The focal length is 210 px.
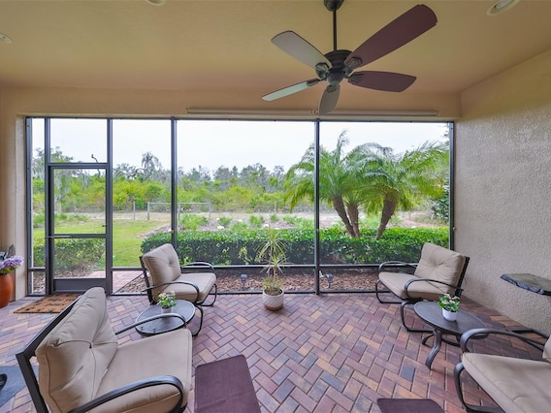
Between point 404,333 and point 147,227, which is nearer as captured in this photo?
point 404,333

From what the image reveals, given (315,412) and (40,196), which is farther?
(40,196)

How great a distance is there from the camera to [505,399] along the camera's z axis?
1283 mm

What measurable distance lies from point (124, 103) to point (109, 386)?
340 cm

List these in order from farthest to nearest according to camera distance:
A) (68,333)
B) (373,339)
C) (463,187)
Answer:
(463,187), (373,339), (68,333)

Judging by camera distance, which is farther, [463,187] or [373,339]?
[463,187]

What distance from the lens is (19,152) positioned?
314cm

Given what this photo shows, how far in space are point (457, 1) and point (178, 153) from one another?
354 centimetres

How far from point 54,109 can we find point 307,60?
3792mm

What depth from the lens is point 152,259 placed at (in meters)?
2.59

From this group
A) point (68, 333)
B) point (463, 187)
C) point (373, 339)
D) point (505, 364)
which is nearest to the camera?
point (68, 333)

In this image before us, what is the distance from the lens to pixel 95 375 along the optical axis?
1.31m

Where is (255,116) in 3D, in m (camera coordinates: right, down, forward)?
(-0.30, -1.37, 3.24)

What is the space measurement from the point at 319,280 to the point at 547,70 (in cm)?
368

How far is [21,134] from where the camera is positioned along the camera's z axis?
3167mm

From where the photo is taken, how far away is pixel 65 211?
10.9 feet

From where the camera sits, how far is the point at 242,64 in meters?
2.55

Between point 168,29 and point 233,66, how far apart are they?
0.77 metres

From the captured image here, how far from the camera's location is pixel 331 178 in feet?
12.5

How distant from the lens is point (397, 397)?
1667 mm

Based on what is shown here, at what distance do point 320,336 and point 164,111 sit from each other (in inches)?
145

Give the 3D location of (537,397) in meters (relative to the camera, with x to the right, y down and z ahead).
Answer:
(1.59, 1.15, 1.28)

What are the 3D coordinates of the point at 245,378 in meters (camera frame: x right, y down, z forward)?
(-0.25, 1.49, 1.84)
